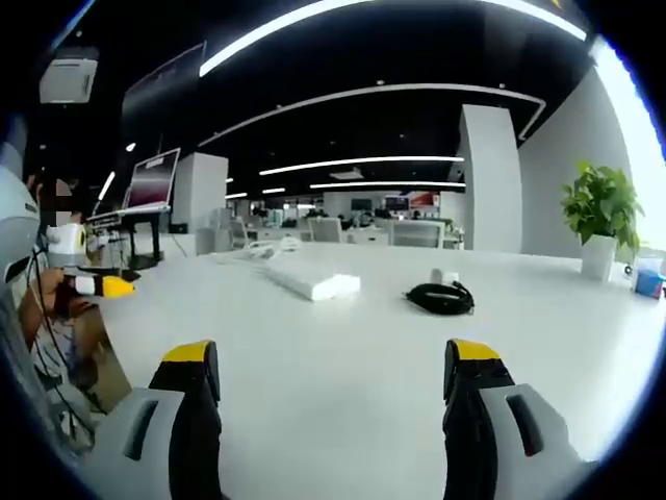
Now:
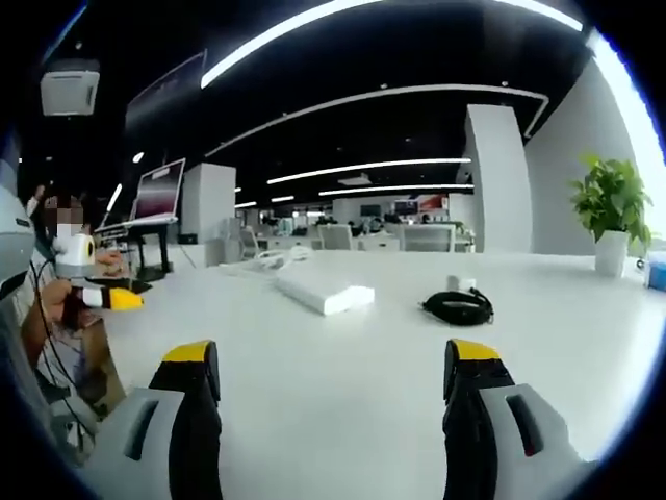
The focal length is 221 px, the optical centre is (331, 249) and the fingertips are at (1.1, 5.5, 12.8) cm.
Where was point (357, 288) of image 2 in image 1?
[342, 276]
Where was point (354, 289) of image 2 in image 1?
[339, 277]
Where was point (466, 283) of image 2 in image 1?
[449, 277]
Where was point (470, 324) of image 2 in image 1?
[451, 314]
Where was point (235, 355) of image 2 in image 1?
[230, 345]
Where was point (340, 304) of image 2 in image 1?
[327, 290]
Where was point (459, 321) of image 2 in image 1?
[440, 310]
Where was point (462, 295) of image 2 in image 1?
[445, 287]
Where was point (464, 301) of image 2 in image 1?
[446, 293]
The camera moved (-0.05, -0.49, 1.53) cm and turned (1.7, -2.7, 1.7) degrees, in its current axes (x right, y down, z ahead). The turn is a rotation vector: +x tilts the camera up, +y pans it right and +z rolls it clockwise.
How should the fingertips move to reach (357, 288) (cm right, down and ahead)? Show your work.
Same point in image 1: (342, 276)
Lens distortion: small
Without the rotation = (342, 276) rotated by (-1.7, 2.7, -1.7) degrees = (353, 282)
Parallax in y = 282 - 288 = -6 px, too small to triangulate
Depth ≈ 31.8 cm
Right of the camera = (x - centre x) · depth / focal length = (357 - 331) · 31.8 / 221 = 3.7 cm
Down from the camera = (y - centre y) · depth / focal length = (288 - 249) · 31.8 / 221 = 5.6 cm
Offset = (right, down, depth) - fingertips = (3.7, 5.6, 31.8) - (1.1, 5.5, 12.8) = (2.6, 0.1, 19.0) cm
If I closed now, would that point be between the fingertips? no
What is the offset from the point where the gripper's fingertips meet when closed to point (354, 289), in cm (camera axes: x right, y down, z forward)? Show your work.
Same point in image 1: (339, 277)
Lens distortion: small
Without the rotation = (339, 277) rotated by (-1.7, 2.7, -1.7) degrees = (350, 283)
Parallax in y = 283 - 289 = -6 px, too small to triangulate
Depth ≈ 31.3 cm
Right of the camera = (x - centre x) · depth / focal length = (354 - 331) · 31.3 / 221 = 3.3 cm
Down from the camera = (y - centre y) · depth / focal length = (289 - 249) · 31.3 / 221 = 5.7 cm
Offset = (right, down, depth) - fingertips = (3.3, 5.7, 31.3) - (1.1, 5.5, 12.8) = (2.2, 0.2, 18.5) cm
If I closed now, would that point be between the fingertips? no
